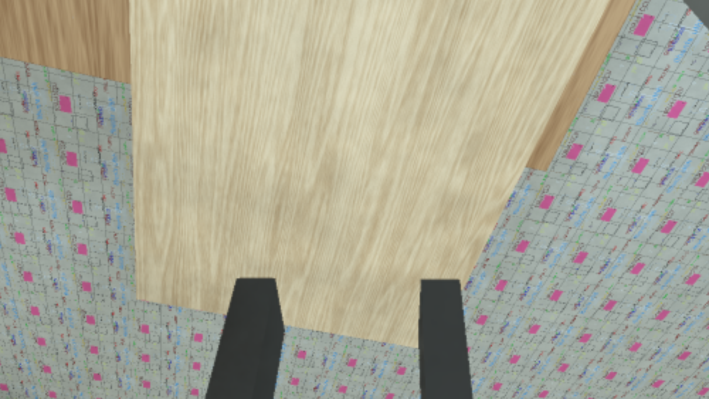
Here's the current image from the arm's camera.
How far in front of the tool tip does point 444,112 sit along the approach axis, ignoring sideways offset? Report lengths in cm. 26.9 cm
How far apart sideways are the gripper tips and point 444,112, and in what direction? Report lengths in cm. Right: 4.9 cm
How far am I from point 308,17, measured at the fingertips? Report lengths in cm. 28.3 cm
